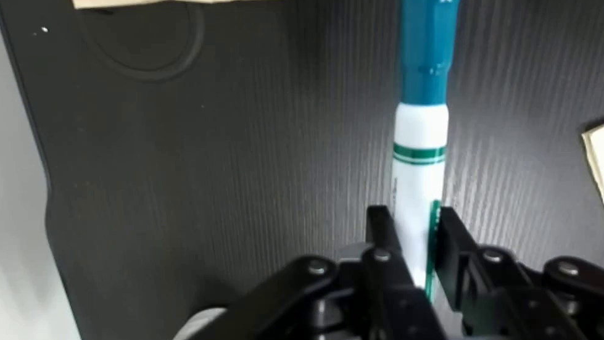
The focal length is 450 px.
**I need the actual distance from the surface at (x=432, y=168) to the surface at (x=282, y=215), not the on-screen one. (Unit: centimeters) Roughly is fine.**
17

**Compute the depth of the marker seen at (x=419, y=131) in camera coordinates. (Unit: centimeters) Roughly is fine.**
14

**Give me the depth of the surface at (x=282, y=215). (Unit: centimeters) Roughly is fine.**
31

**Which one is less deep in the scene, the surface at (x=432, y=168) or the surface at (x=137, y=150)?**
surface at (x=432, y=168)

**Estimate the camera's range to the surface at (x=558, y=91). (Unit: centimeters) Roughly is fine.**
26

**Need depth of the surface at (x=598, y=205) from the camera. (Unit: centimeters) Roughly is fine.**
29

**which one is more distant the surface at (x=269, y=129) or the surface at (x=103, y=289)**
surface at (x=103, y=289)

